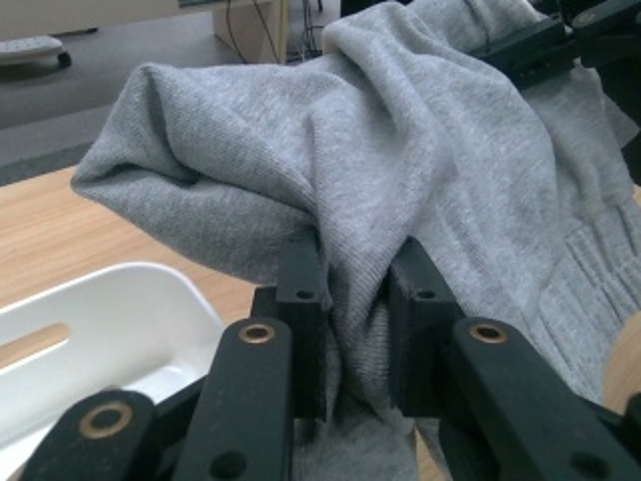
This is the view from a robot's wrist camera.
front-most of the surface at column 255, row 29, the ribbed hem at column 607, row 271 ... The ribbed hem at column 607, row 271
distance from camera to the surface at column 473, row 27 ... 0.19 metres
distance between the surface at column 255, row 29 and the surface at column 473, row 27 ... 1.66 metres
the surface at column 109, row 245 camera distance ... 0.36 metres
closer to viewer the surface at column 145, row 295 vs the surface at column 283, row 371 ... The surface at column 283, row 371
